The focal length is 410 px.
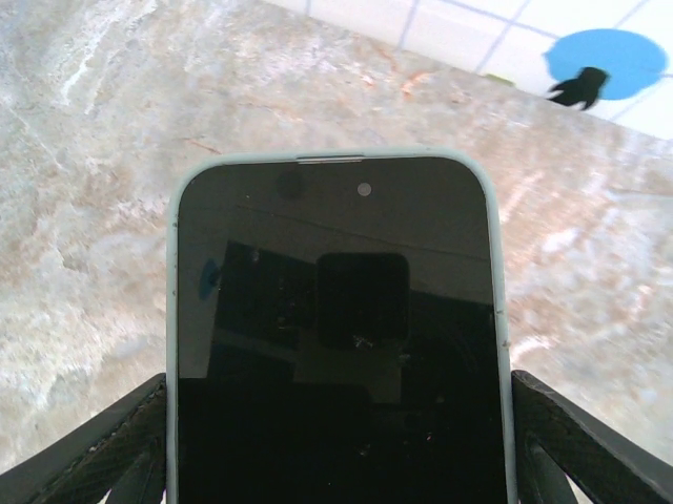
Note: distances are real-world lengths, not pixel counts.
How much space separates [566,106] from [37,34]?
40.3 cm

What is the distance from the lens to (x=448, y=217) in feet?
0.29

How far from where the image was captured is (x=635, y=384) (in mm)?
262

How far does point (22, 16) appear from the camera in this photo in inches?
10.46

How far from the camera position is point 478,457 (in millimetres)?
83

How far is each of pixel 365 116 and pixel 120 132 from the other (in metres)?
0.16

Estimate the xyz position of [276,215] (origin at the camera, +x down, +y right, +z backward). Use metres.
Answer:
(-0.008, -0.013, -0.091)

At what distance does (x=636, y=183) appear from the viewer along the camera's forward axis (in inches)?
12.60

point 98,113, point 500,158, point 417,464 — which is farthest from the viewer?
point 500,158

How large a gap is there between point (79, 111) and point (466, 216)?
259 mm

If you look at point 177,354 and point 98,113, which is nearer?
point 177,354

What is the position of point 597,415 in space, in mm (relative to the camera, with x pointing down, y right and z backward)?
(99, 161, -250)

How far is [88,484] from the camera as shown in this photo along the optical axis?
0.06 meters

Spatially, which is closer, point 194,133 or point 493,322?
point 493,322

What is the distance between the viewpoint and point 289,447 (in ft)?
0.28

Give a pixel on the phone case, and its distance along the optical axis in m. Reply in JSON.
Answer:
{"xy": [174, 316], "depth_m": 0.088}

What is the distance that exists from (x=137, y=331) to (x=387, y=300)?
0.18 m

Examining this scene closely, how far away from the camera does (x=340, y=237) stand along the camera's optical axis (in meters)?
0.09
